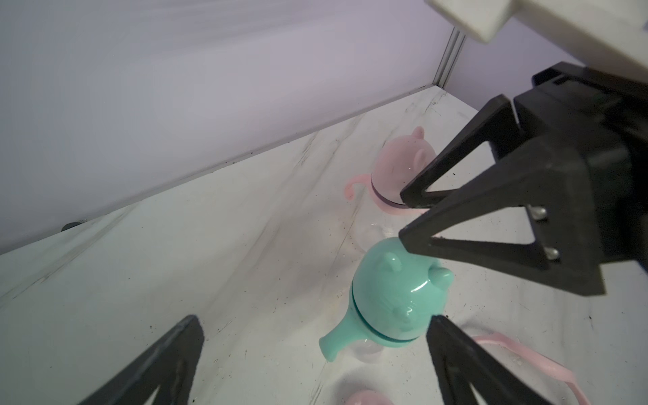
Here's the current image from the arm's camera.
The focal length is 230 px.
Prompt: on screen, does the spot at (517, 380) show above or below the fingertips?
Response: below

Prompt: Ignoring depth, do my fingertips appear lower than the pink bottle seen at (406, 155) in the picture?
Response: yes

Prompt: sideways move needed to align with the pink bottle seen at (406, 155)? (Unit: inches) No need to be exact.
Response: right 4 in

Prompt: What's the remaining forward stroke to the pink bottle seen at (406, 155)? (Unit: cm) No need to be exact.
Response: 16 cm

